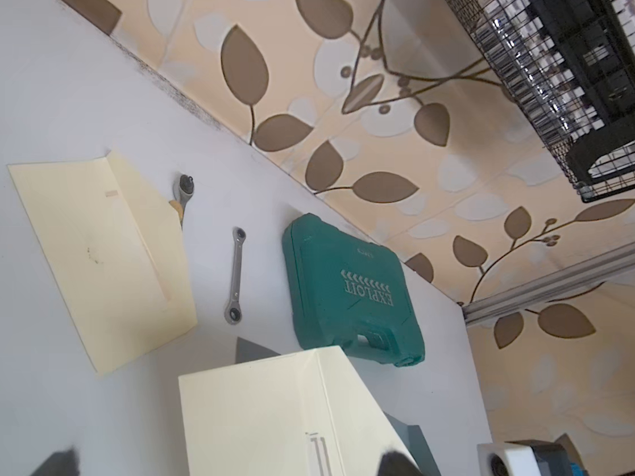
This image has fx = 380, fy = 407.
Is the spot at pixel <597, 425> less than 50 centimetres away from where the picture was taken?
No.
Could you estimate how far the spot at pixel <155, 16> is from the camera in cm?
Approximately 53.3 centimetres.
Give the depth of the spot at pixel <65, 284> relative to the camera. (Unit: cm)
Approximately 32.2 centimetres.
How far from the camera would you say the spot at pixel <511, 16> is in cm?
Approximately 41.8 centimetres.
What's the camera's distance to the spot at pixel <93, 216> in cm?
Approximately 37.5 centimetres.
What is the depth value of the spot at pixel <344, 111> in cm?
Approximately 65.8 centimetres.
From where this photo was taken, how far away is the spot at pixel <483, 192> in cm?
Approximately 78.7 centimetres.
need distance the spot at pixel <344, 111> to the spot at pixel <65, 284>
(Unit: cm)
Approximately 49.5 centimetres.
